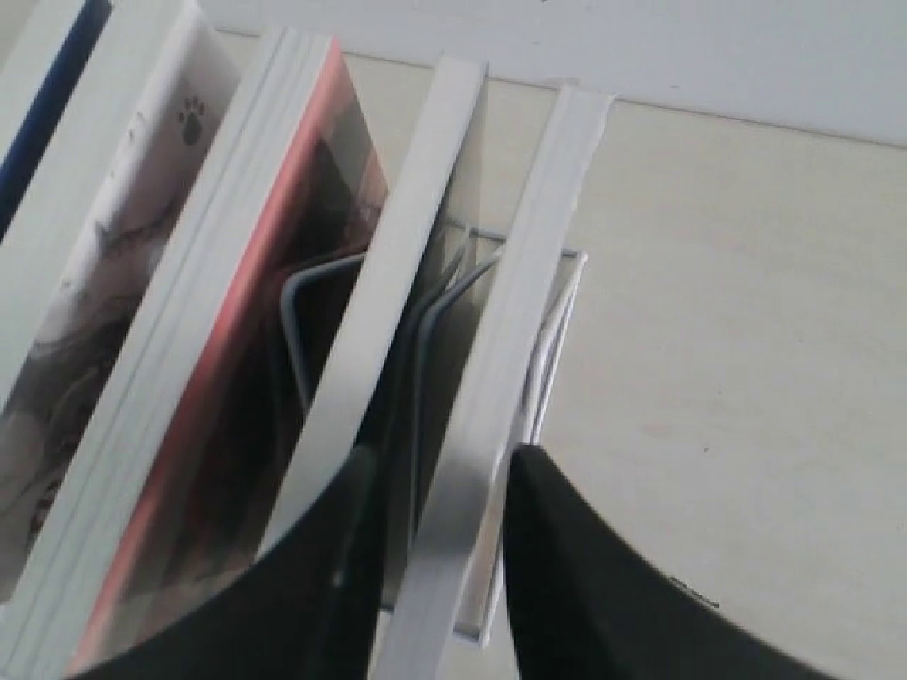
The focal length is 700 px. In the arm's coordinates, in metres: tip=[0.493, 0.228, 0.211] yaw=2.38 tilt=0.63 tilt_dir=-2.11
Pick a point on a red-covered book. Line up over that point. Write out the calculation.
Red-covered book: pixel (269, 282)
Where the gripper would land: (449, 496)
Gap right in the picture: about -0.047 m
Gap up in the picture: about 0.048 m
Picture right, in the arm's axes = (cos(yaw), sin(yaw)) = (cos(2.38), sin(2.38)) = (-0.724, 0.690)
Picture up, in the arm's axes = (-sin(yaw), cos(yaw)) = (-0.690, -0.724)
Move = gap right * picture right + gap up * picture up = -0.047 * (-0.724, 0.690) + 0.048 * (-0.690, -0.724) = (0.001, -0.067) m
New position = tip + move = (0.493, 0.228) + (0.001, -0.067) = (0.494, 0.161) m
Length of the move = sqrt(0.001^2 + (-0.067)^2) = 0.067 m
Lined up before moving (within 0.02 m)? 0.067 >= 0.02, so no
